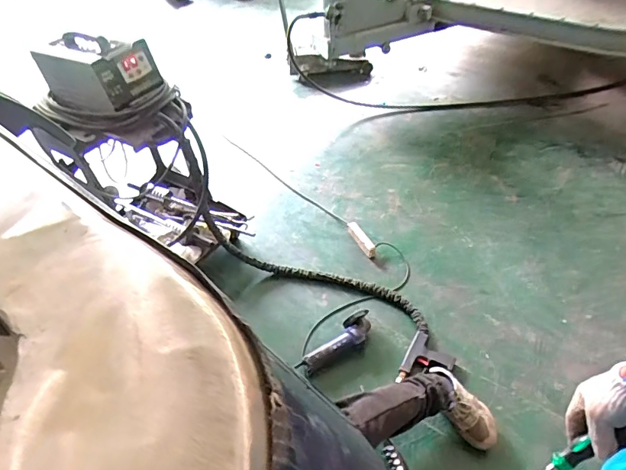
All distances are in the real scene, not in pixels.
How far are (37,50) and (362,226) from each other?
1.299 m

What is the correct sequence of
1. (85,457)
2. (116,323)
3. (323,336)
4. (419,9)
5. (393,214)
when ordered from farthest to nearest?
(419,9) → (393,214) → (323,336) → (116,323) → (85,457)

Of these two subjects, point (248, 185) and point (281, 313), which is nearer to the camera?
point (281, 313)

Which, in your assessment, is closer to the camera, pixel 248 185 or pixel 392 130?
pixel 248 185

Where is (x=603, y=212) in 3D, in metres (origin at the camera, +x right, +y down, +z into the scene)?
(1.290, -0.100, 1.987)

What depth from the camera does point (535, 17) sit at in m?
2.064

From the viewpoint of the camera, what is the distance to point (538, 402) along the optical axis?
140.0 centimetres

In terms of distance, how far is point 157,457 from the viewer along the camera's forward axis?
105 mm

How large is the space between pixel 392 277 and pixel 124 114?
3.657 feet

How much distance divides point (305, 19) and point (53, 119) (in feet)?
3.973

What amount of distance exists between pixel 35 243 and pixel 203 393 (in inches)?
3.58

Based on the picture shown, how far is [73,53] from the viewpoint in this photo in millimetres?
1271

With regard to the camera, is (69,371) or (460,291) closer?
(69,371)

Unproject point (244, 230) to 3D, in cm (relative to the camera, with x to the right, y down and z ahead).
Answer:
(-27.8, -2.0, 181.8)

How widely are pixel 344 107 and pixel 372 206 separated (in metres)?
0.746

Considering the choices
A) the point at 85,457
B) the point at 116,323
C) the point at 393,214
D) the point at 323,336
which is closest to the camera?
the point at 85,457

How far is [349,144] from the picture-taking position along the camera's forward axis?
7.926 feet

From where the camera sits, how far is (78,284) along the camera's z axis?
14.4 cm

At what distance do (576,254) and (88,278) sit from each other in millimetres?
2044

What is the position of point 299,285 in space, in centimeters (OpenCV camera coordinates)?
(-5.3, 20.0, 176.5)

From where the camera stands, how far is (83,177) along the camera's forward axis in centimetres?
145.9

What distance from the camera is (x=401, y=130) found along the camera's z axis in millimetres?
2501

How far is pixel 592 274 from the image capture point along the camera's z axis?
1731 millimetres
